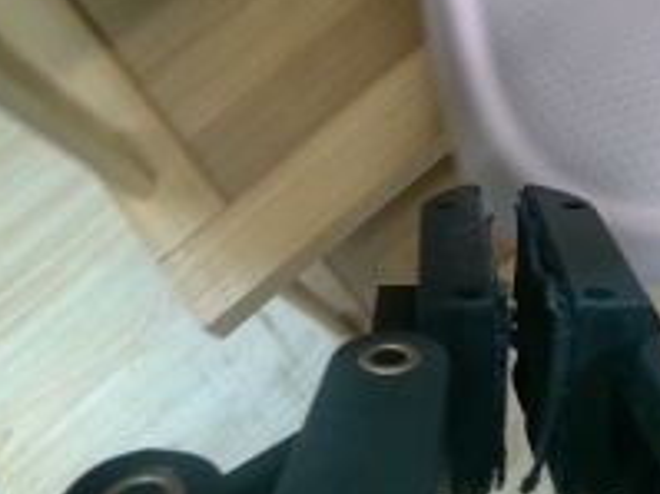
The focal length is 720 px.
Operator: How far off is pixel 432,319 from whoever took this picture in centimetres? No need to be exact.
Robot: 9 centimeters
Operator: Answer this for the image: pixel 572,250 closer to the camera than pixel 34,303?
Robot: Yes
Operator: quick q: pixel 456,333 farther from cam than pixel 240,336?
Robot: No
Operator: Give me the range from the camera to pixel 436,144. In centimetres, please. No need to be exact.
Robot: 18 centimeters
Operator: Report the depth value at pixel 41,230. In centimetres, please. No need to be exact.
Robot: 43 centimeters
